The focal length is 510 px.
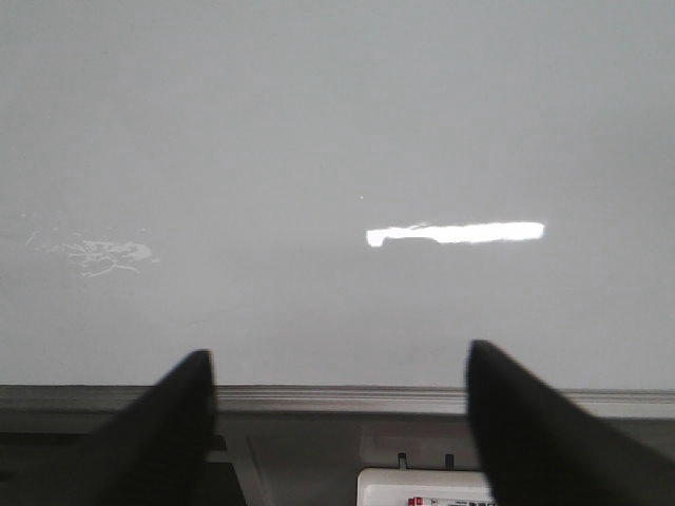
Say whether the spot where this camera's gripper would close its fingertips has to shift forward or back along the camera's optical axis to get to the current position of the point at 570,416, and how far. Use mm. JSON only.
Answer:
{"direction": "back", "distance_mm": 35}

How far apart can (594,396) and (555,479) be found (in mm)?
292

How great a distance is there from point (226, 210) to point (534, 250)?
0.680 ft

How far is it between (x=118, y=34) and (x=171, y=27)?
0.130 ft

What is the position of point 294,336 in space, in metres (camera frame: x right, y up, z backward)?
(-0.032, -0.065, -0.355)

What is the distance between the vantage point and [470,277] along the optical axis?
337 millimetres

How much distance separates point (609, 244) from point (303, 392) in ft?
0.722

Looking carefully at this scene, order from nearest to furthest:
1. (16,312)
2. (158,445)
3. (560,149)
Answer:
(158,445) < (560,149) < (16,312)

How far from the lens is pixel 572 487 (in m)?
0.070

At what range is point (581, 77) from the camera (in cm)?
32.1

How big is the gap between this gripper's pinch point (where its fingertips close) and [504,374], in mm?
37

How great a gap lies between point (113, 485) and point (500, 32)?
33.4cm

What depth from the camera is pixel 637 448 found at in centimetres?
7.4

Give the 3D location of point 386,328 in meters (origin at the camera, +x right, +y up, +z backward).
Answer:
(0.030, -0.058, -0.346)

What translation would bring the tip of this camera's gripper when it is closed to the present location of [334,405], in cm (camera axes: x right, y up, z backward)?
(-0.5, -7.8, -23.2)

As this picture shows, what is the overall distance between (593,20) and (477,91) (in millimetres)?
79

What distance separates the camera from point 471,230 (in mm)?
336

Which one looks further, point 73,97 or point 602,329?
point 73,97

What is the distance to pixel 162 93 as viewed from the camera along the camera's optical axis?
36.4 centimetres

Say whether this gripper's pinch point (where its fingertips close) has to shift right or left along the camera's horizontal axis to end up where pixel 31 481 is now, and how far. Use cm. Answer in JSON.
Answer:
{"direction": "left", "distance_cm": 4.1}

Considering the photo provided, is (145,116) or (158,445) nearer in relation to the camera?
(158,445)

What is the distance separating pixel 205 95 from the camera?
14.13 inches

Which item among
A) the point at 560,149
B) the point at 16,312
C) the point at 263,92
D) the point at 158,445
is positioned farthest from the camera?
the point at 16,312

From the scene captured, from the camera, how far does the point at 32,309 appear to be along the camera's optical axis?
384 mm

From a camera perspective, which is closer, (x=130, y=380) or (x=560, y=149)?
(x=560, y=149)

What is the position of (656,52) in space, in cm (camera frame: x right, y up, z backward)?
(19.0, 11.5, -31.4)

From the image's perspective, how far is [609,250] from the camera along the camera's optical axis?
32.4 centimetres
